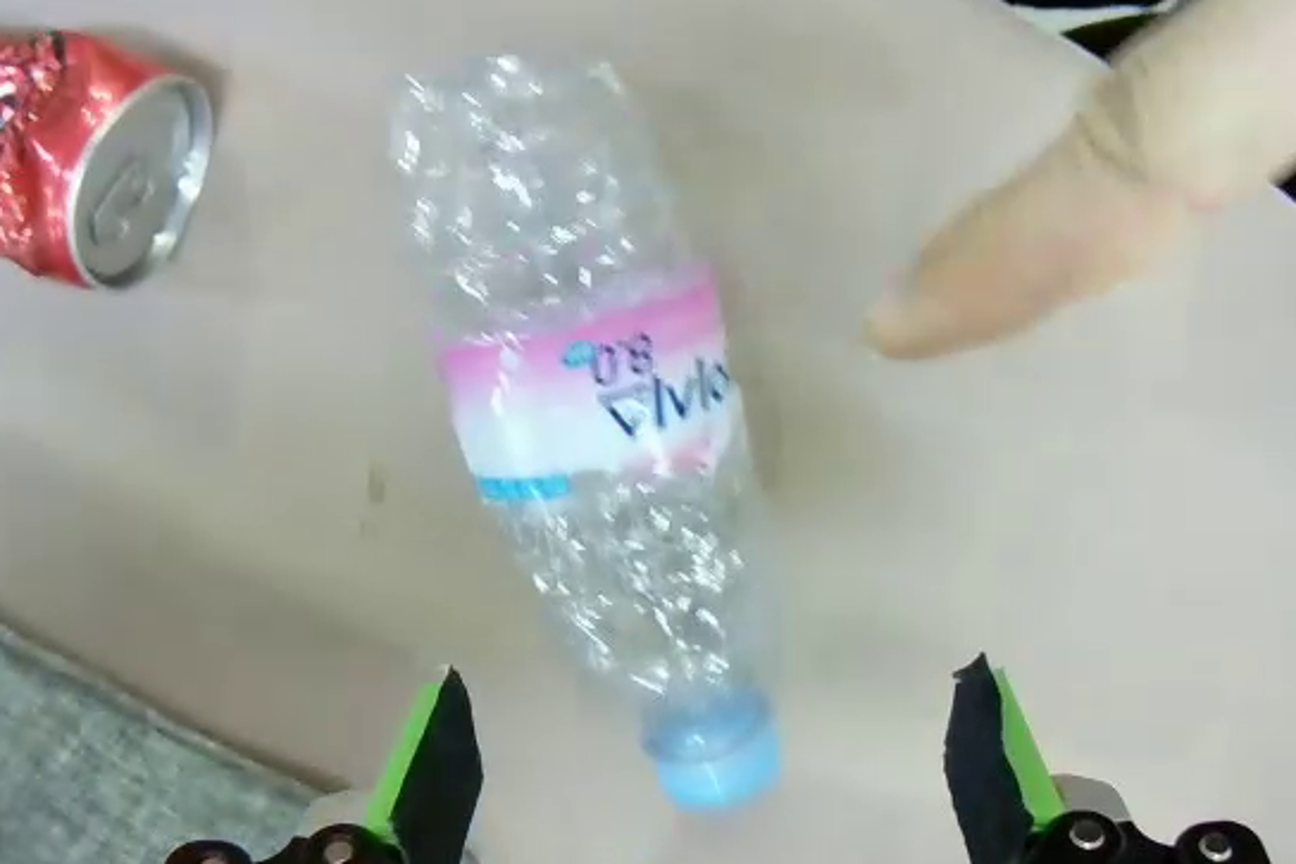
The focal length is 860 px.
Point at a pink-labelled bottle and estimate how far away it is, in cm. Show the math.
Pixel: (594, 481)
Edges: (465, 464), (739, 400)
Size in the image = sqrt((739 - 465)^2 + (464 - 400)^2) = 281 px
Physical size: about 5.5 cm
Depth = focal length * physical size / size in the image = 860 * 5.5 / 281 = 16.8 cm
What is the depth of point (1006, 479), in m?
0.210
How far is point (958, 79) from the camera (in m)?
0.180
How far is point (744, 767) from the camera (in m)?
0.192
